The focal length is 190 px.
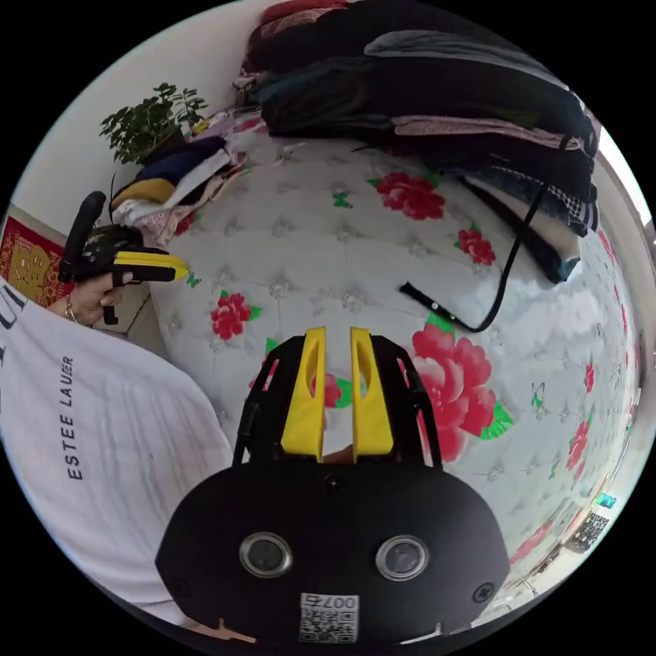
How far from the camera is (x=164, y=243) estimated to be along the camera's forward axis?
0.994 ft

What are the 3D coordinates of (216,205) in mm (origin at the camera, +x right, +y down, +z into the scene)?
(-226, -264, 305)

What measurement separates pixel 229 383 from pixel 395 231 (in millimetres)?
323

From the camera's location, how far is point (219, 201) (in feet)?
1.004

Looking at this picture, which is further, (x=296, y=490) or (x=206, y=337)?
(x=206, y=337)

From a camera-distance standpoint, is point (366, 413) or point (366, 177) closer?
point (366, 413)

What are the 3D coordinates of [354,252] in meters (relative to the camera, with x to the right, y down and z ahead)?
(0.040, -0.112, 0.250)

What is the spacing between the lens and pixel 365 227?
0.255m

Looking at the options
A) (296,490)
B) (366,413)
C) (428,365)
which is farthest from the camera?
(428,365)

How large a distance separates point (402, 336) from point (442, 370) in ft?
0.219

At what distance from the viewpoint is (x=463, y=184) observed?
0.252m

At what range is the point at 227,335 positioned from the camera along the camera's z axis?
10.00 inches

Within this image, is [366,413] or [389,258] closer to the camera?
[366,413]

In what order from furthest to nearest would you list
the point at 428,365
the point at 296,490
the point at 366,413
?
the point at 428,365, the point at 366,413, the point at 296,490

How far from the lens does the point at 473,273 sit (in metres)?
0.223

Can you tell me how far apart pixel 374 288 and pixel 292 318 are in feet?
0.372

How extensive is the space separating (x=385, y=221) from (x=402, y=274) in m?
0.095

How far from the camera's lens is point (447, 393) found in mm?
202

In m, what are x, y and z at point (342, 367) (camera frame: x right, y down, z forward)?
(0.021, 0.041, 0.227)

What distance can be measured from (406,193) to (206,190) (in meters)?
0.398

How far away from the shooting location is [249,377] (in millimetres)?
240

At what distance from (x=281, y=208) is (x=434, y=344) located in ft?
1.033

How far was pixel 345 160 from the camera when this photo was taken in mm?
290
